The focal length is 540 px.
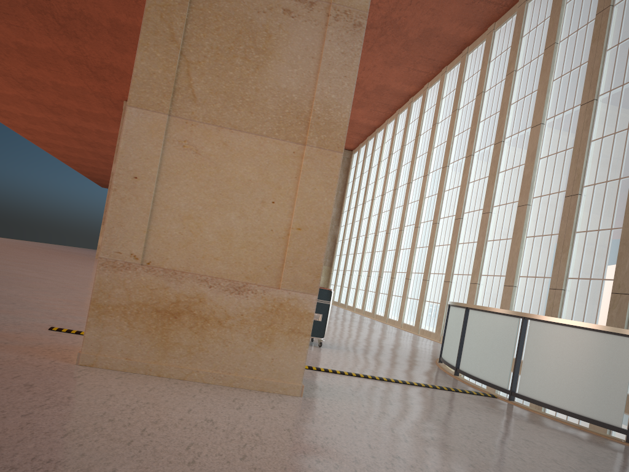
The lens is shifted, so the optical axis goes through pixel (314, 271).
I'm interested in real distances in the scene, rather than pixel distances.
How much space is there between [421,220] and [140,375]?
1202 inches

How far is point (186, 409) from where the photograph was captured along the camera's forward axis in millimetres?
6022

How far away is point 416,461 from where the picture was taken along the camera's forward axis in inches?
221

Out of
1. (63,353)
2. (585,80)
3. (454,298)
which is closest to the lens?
(63,353)

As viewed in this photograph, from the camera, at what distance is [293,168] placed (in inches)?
303

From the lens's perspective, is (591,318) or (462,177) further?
(462,177)

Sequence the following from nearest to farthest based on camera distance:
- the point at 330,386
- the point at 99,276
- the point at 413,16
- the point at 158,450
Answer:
the point at 158,450 < the point at 99,276 < the point at 330,386 < the point at 413,16

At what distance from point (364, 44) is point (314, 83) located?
3012 cm

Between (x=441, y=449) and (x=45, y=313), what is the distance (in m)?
8.88

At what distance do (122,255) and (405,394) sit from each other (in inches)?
206

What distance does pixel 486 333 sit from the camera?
11839 mm

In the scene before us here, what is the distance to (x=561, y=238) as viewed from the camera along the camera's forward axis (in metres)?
20.2

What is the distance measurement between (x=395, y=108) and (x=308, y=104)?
40589 mm

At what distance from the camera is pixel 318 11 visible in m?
7.74

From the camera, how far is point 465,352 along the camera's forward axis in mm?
12694

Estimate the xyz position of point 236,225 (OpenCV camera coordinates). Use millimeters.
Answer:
(-1083, -638, 7576)

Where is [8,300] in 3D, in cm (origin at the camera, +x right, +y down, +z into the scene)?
(-693, 66, 1232)

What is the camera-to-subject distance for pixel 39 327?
951 centimetres

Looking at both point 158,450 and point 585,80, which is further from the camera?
point 585,80

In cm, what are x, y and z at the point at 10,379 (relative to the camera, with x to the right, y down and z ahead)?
(-333, 118, 594)

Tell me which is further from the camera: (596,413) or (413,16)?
(413,16)

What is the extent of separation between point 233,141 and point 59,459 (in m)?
4.82

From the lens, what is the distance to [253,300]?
759 cm
